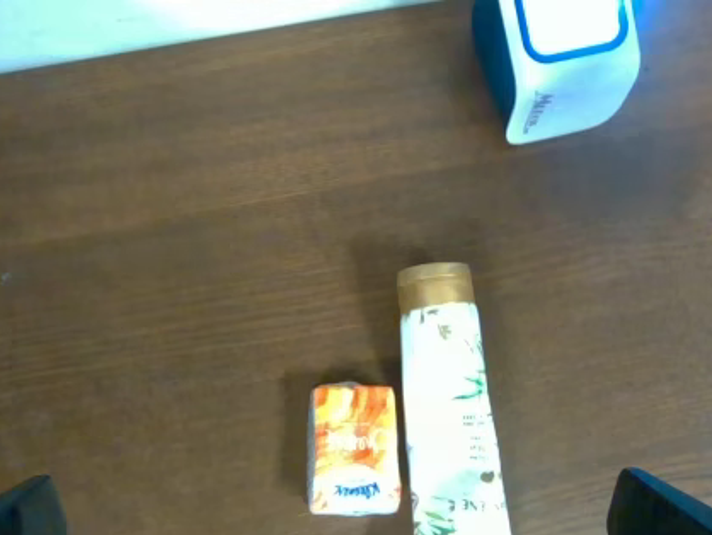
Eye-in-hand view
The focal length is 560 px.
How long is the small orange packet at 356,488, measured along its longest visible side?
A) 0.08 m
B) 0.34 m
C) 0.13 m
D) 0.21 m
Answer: A
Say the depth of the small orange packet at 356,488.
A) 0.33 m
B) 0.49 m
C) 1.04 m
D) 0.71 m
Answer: A
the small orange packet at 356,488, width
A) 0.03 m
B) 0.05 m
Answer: B
